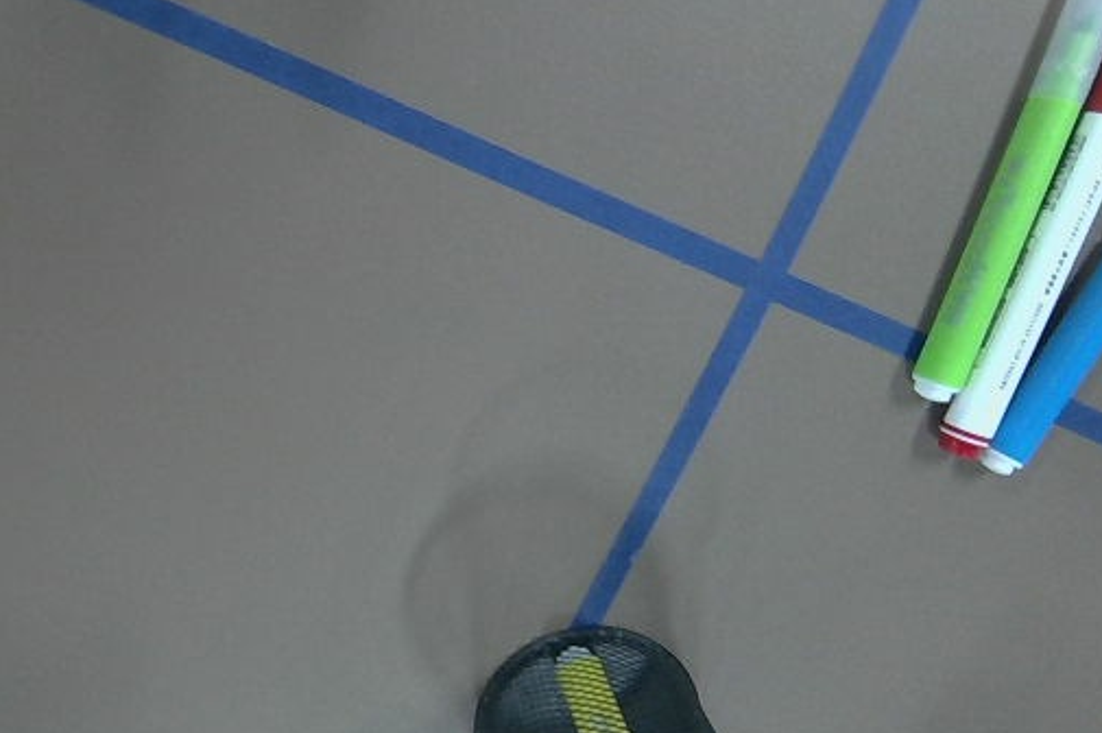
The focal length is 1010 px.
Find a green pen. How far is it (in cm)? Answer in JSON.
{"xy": [1081, 35], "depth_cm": 30.9}
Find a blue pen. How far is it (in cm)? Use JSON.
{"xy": [1081, 337], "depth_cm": 32.7}
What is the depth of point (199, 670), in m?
0.359
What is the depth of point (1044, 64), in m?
0.312
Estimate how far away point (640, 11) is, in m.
0.303
